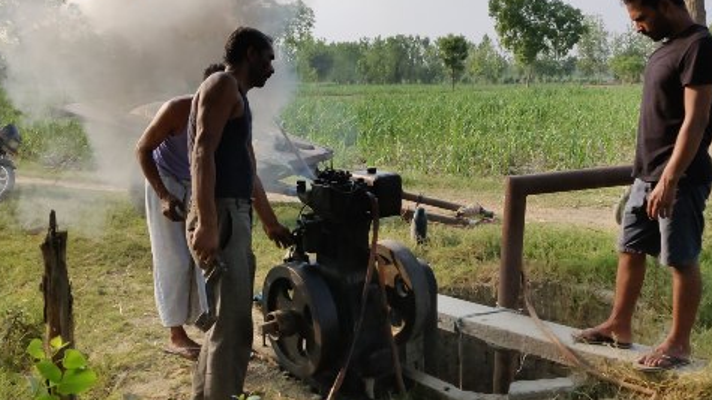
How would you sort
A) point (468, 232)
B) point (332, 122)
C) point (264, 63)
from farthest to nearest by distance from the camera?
point (332, 122) → point (468, 232) → point (264, 63)

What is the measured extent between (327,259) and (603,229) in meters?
4.64

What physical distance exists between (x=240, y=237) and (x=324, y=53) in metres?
68.0

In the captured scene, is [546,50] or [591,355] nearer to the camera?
[591,355]

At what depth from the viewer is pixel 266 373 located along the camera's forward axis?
4.24m

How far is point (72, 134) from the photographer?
53.7 feet

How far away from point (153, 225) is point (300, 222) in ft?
3.32

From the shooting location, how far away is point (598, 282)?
18.8 ft

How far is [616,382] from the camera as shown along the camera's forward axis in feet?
11.7

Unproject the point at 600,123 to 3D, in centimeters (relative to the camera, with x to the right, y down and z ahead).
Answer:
(606, -190, 1782)

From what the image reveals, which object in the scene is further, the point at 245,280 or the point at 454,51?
the point at 454,51

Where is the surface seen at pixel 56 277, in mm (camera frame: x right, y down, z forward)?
(-1455, 379, 3613)

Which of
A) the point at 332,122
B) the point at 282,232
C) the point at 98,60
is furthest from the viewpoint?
the point at 332,122

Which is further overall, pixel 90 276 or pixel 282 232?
pixel 90 276

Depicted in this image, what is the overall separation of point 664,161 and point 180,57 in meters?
8.21

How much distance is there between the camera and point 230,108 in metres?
3.26

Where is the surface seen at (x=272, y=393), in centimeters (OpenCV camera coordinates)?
(-45, 104, 395)

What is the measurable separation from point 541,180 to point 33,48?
8644mm

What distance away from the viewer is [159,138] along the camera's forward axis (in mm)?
3988

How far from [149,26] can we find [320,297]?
24.1 ft

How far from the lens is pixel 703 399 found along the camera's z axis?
130 inches

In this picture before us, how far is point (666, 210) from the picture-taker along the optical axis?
3.24 m

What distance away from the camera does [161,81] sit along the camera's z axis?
1046 centimetres
